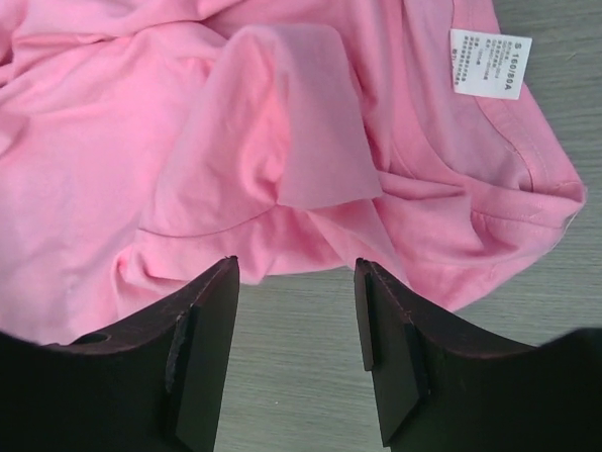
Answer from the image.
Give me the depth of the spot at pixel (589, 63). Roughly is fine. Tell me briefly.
Roughly 193 millimetres.
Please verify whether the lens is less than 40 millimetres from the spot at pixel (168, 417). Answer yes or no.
No.
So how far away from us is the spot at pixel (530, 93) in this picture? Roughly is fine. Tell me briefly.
Close to 202 millimetres.
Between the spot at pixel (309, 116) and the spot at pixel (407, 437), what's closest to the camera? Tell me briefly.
The nearer one is the spot at pixel (407, 437).
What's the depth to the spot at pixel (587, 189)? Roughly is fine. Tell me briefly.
Approximately 205 millimetres.
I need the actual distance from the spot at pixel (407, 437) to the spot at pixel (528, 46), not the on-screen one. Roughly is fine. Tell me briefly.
It's about 198 millimetres.
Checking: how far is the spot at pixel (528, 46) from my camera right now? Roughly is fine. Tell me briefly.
Approximately 195 millimetres.
